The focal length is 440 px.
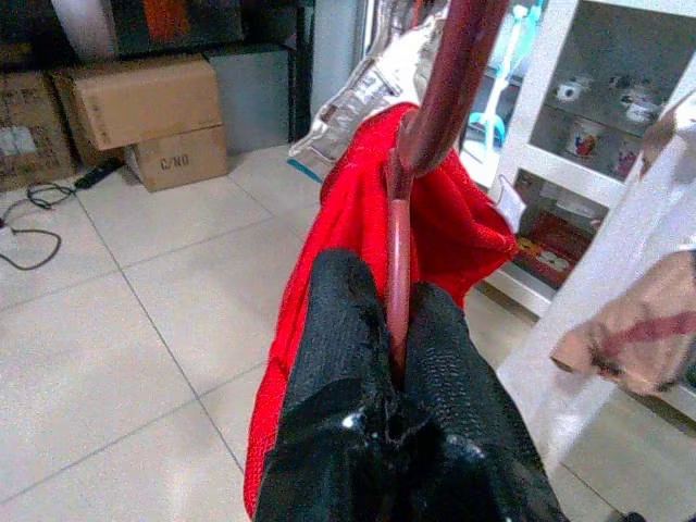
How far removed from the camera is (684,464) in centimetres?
91.6

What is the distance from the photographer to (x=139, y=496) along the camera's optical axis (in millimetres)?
787

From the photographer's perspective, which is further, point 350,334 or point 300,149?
point 300,149

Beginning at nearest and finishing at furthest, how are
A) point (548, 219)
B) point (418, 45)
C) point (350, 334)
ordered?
point (350, 334) → point (418, 45) → point (548, 219)

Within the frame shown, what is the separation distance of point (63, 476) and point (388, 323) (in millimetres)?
982

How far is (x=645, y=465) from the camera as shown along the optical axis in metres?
0.91

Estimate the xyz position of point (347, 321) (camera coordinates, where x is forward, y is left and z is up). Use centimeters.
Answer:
(6.7, 0.0, -0.9)

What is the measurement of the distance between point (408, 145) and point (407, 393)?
0.135 feet

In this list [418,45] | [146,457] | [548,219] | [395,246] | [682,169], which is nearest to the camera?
[395,246]

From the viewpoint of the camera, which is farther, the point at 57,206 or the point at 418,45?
the point at 57,206

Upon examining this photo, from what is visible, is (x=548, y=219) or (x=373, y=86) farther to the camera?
(x=548, y=219)

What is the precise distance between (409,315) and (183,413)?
954 mm

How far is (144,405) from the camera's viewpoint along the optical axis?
3.015 feet

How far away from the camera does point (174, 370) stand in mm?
986

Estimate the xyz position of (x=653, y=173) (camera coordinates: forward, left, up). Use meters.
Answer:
(0.435, -0.314, 0.090)

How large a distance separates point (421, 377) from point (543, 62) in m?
1.00

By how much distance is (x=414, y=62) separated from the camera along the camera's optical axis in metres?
0.54

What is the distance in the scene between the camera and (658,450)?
94.0 centimetres

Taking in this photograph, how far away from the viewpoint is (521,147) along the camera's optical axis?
0.96 metres

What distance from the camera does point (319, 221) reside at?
0.13 metres

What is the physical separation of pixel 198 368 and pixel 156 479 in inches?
9.71

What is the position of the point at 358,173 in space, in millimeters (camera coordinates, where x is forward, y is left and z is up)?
(122, -4, 25)
